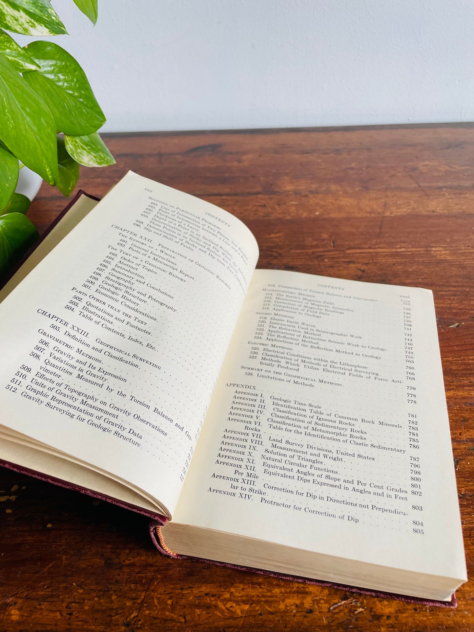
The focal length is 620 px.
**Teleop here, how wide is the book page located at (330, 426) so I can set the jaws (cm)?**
approximately 13.0 centimetres

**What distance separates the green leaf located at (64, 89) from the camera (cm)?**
approximately 34.4 centimetres

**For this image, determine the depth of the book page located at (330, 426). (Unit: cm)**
approximately 31.2 centimetres

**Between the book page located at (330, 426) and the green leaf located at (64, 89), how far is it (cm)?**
approximately 23.2 centimetres

